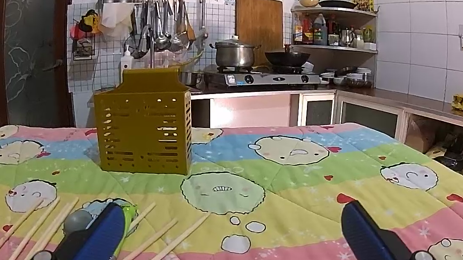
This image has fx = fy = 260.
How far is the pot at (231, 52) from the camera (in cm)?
156.0
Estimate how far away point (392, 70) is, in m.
1.800
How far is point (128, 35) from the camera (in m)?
1.524
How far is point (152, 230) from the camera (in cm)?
26.1
